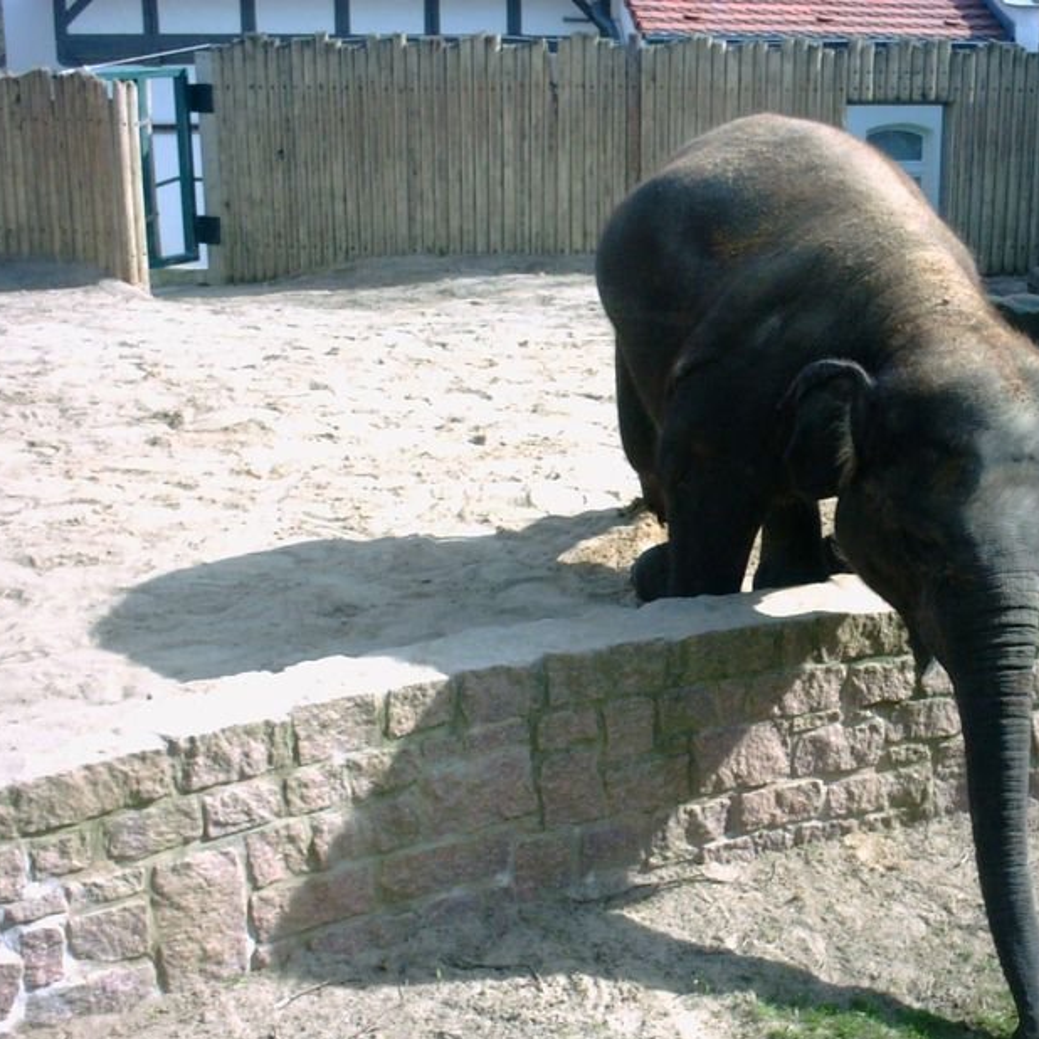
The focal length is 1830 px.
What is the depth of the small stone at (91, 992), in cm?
445.7
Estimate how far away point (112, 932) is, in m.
4.441
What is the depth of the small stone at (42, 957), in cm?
434.8
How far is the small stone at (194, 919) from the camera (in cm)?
460.2
